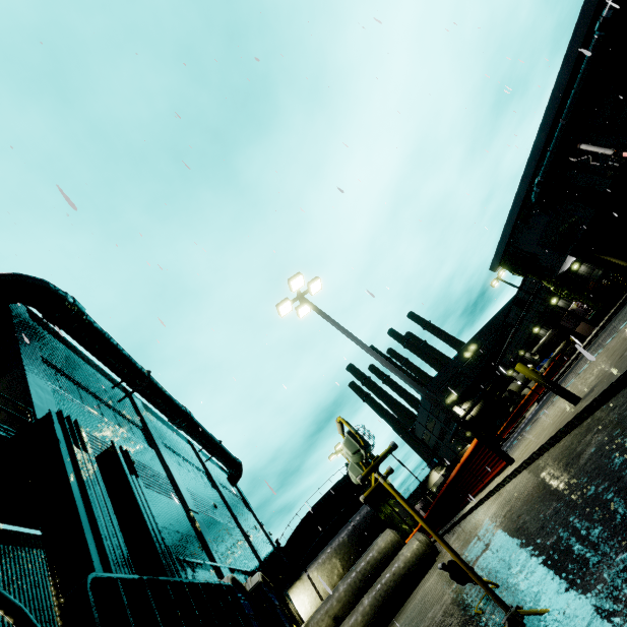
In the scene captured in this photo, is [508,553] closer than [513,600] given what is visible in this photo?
No

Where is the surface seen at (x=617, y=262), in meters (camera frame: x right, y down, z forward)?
(24.28, -4.04, 25.80)

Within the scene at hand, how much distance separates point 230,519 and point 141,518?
21.6 m

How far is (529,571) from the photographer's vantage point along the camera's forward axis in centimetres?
285

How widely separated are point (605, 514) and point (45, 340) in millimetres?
16141

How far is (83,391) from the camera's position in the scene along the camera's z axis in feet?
42.6

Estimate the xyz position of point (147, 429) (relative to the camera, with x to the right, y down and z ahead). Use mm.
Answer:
(-8233, 5777, 16210)

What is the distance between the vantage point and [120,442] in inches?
488

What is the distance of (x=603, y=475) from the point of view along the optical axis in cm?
294

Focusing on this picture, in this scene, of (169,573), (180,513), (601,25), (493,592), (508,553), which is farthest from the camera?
(601,25)

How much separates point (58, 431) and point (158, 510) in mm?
12440

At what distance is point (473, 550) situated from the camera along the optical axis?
614 cm

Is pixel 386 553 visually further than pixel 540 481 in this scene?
Yes

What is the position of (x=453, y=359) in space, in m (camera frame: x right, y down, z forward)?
(28.11, 9.19, 64.75)

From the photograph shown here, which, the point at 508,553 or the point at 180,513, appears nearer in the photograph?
the point at 508,553

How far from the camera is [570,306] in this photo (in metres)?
40.2

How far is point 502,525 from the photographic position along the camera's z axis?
5319mm

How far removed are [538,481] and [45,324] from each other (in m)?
16.7

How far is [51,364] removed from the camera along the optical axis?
11.7 metres

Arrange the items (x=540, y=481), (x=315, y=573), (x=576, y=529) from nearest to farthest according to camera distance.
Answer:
(x=576, y=529), (x=540, y=481), (x=315, y=573)

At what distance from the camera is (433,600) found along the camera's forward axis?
612cm

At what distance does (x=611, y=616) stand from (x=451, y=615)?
142 inches

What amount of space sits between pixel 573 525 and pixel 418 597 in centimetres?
803
